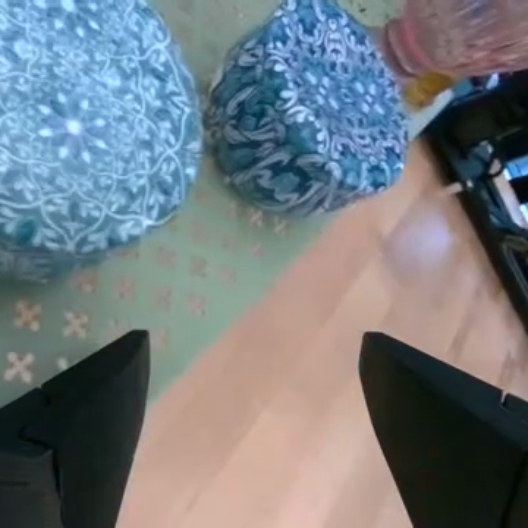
What's the offset between my fingertips and the blue patterned holder at <308, 118>, per axis of my own frame? No need to be exact. Reply in plain English.
To get to the blue patterned holder at <308, 118>: 1 cm to the right, 5 cm up and 3 cm forward.
